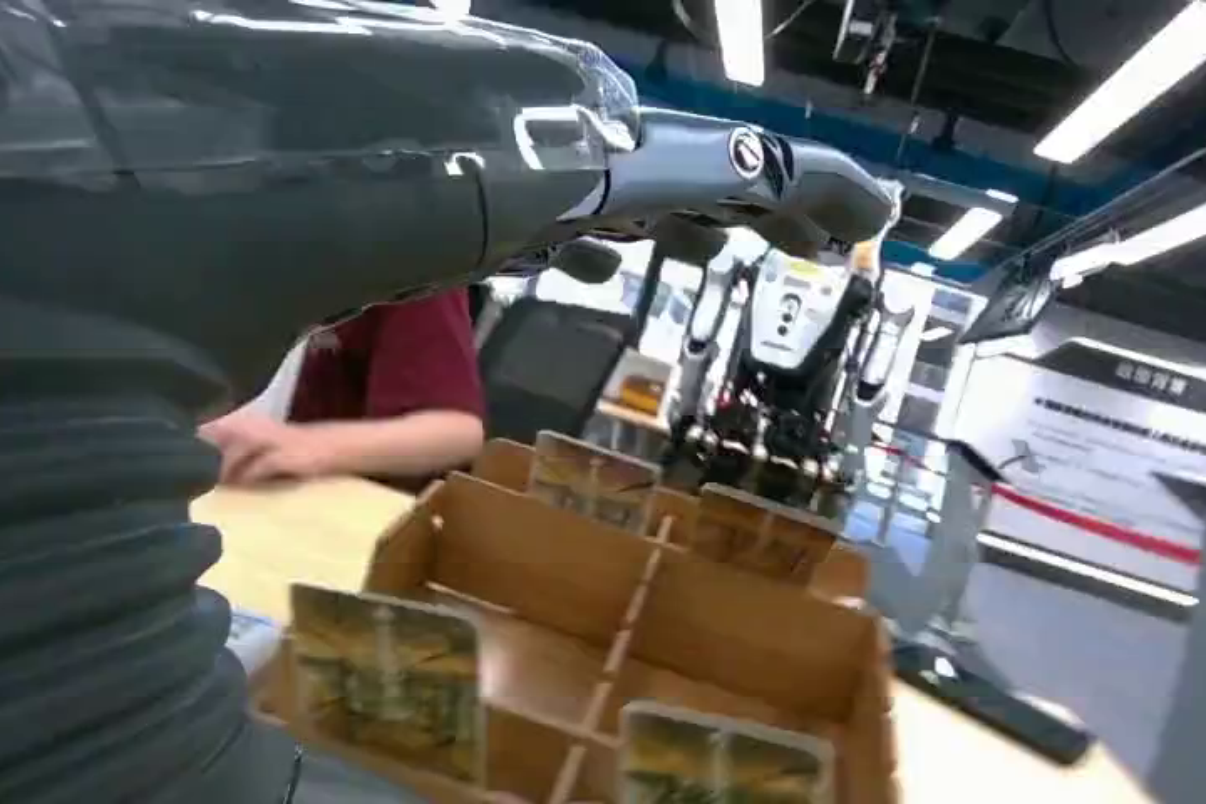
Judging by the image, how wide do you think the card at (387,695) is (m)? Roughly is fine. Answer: about 0.05m
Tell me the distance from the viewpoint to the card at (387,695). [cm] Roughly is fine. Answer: about 19cm
